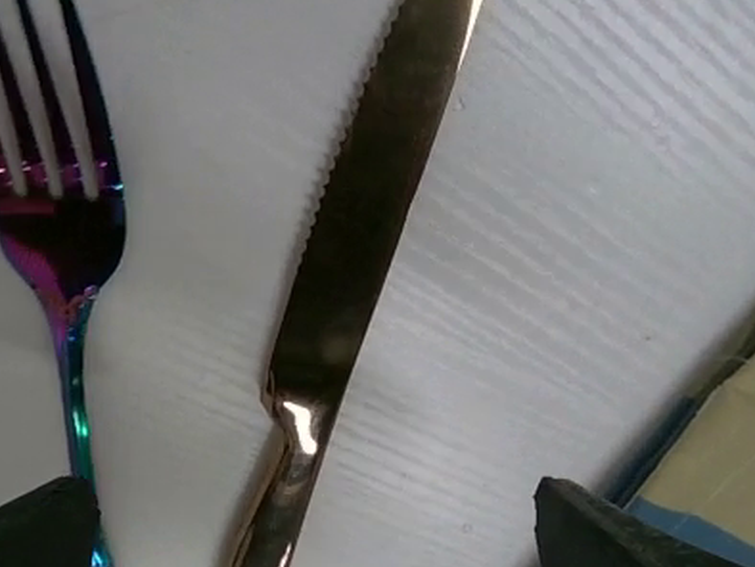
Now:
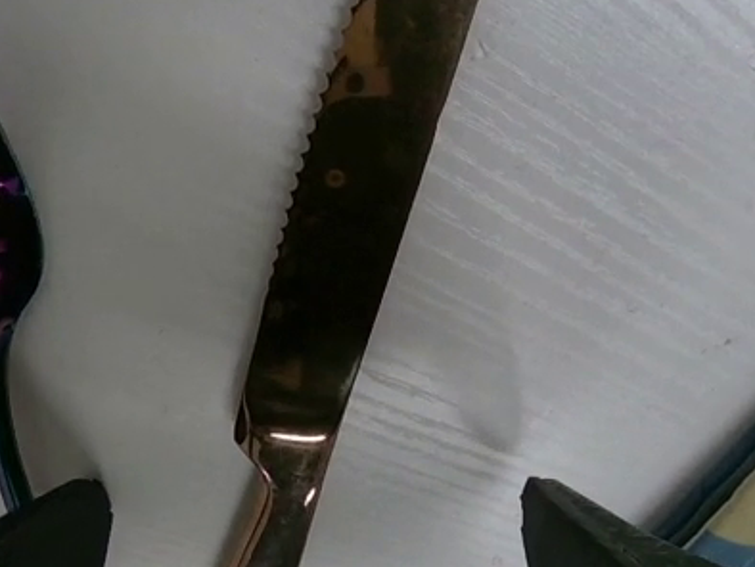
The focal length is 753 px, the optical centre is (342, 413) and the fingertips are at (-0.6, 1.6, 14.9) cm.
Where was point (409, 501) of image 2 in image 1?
[397, 465]
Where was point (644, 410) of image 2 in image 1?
[586, 393]
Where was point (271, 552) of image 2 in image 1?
[281, 504]
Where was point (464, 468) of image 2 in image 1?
[442, 439]
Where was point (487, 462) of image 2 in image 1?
[461, 435]
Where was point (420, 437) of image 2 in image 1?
[408, 408]
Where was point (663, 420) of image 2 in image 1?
[602, 402]
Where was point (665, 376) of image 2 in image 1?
[601, 364]
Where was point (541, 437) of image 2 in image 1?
[506, 413]
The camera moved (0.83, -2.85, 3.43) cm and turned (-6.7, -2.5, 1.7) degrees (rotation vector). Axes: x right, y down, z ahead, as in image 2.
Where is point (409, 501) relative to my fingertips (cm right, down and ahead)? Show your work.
In image 1: (397, 465)
Lens distortion: small
With the camera's turn undone = (397, 465) rotated by (6.7, 2.5, -1.7) degrees = (430, 375)
Disparity in y = 375 - 501 = -126 px
Pixels from centre = 375 - 413 = -38 px
Depth = (focal length * move down - pixels from centre * move ahead) / disparity = (753 * (-2.85) - (-38) * 3.43) / (-126) = (-2146.05 - (-130.34)) / (-126) = -2015.71 / (-126) = 16.0 cm
Right of the camera = (x - centre x) * depth / focal length = (409 - 342) * 16.0 / 753 = 1.4 cm
Down from the camera = (y - centre y) * depth / focal length = (501 - 413) * 16.0 / 753 = 1.9 cm
Offset = (right, down, depth) - fingertips = (1.4, 1.9, 16.0) - (-0.6, 1.6, 14.9) = (2.0, 0.3, 1.1) cm
Between the fingers? maybe
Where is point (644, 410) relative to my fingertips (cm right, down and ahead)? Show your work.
In image 1: (586, 393)
Lens distortion: small
With the camera's turn undone = (586, 393) rotated by (6.7, 2.5, -1.7) degrees = (624, 295)
Disparity in y = 295 - 410 = -115 px
Pixels from centre = 295 - 413 = -118 px
Depth = (focal length * move down - pixels from centre * move ahead) / disparity = (753 * (-2.85) - (-118) * 3.43) / (-115) = (-2146.05 - (-404.74)) / (-115) = -1741.31 / (-115) = 15.1 cm
Right of the camera = (x - centre x) * depth / focal length = (644 - 342) * 15.1 / 753 = 6.1 cm
Down from the camera = (y - centre y) * depth / focal length = (410 - 413) * 15.1 / 753 = -0.1 cm
Offset = (right, down, depth) - fingertips = (6.1, -0.1, 15.1) - (-0.6, 1.6, 14.9) = (6.7, -1.7, 0.2) cm
Between the fingers? no
